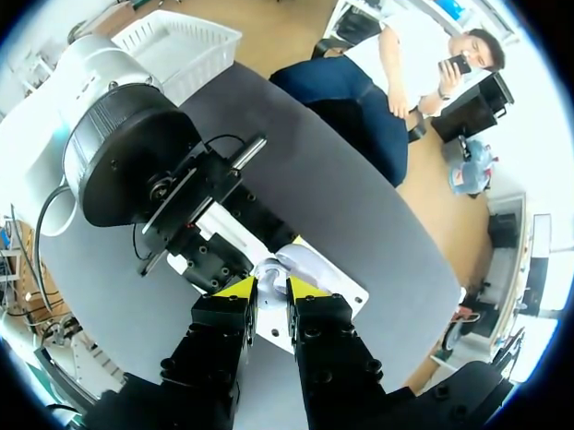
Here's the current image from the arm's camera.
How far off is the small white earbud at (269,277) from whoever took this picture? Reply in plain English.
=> The distance between the lens and the small white earbud at (269,277) is 4.7 in.
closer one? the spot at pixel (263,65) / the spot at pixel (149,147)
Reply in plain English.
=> Between the spot at pixel (149,147) and the spot at pixel (263,65), the nearer to the camera turns out to be the spot at pixel (149,147).
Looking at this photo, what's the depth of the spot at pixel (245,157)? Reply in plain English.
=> Relative to the camera, the spot at pixel (245,157) sits at a depth of 4.9 in.
